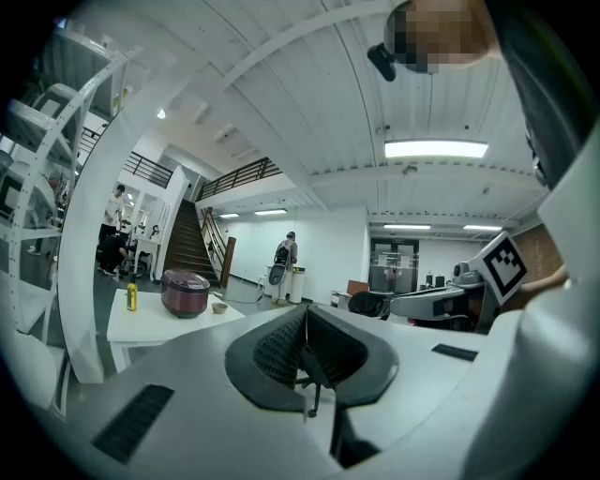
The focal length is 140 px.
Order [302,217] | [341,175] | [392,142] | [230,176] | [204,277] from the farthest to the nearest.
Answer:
[230,176], [302,217], [204,277], [341,175], [392,142]

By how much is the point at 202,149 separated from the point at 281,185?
618.5cm

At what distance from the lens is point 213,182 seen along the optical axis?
5.398m

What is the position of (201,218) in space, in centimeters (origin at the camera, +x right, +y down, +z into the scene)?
(-413.8, -78.9, 496.9)

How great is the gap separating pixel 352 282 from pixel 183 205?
259.00 inches

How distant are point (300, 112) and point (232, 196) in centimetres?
321.6

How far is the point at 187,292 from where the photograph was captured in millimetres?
571

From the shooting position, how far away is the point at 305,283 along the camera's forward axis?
137.65 inches

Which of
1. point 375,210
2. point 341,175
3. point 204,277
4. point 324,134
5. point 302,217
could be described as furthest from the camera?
point 302,217

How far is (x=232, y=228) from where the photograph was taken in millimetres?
5474

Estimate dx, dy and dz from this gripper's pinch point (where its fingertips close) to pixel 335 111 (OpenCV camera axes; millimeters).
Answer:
(355, -1512, 1160)

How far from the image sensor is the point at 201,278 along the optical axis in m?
0.739

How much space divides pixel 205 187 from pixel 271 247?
473.6cm

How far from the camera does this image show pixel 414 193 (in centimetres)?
240.6

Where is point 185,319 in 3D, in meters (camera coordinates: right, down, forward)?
(-0.657, 0.451, 0.585)

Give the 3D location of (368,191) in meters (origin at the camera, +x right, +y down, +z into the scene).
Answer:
(1.389, -0.990, 2.759)

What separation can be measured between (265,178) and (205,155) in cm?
545.2

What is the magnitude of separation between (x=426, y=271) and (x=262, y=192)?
585.9 cm

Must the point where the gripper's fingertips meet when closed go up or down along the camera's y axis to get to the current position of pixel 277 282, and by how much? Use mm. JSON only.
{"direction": "down", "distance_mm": 870}

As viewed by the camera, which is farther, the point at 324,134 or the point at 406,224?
the point at 406,224

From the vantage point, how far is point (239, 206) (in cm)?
474.1

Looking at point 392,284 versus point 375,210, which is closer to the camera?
point 375,210

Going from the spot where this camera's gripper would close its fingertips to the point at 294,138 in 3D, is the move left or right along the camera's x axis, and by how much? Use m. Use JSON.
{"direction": "left", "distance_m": 0.129}

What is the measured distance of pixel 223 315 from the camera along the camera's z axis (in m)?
0.801

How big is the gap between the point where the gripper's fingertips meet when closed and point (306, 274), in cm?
354.9

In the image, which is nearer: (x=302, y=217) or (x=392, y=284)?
(x=302, y=217)

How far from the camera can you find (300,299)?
124.68 inches
